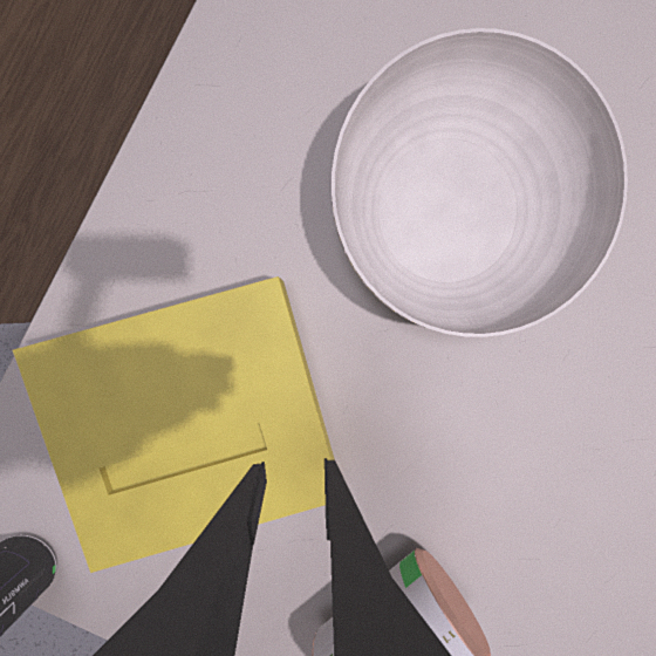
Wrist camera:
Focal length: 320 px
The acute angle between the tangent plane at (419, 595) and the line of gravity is 26 deg.
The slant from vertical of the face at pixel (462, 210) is 90 deg.
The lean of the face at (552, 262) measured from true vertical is 40 deg.
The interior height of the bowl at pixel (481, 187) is 2 in.
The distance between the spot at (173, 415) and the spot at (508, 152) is 13 in.
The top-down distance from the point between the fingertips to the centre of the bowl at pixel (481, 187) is 7 in.
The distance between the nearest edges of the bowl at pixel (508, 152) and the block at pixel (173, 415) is 2 in.
